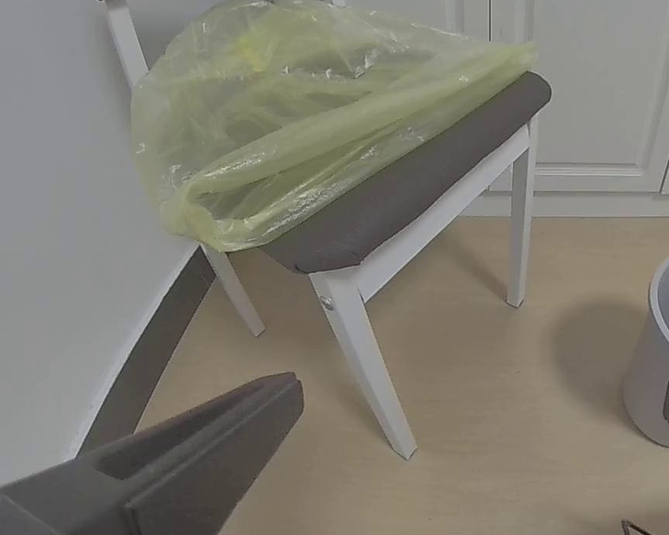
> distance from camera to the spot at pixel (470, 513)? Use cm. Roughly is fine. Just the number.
50
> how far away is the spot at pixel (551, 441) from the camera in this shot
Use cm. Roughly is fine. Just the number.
52
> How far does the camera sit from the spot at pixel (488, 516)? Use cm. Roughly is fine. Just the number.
49
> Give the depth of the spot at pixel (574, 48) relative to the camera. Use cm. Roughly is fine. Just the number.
53
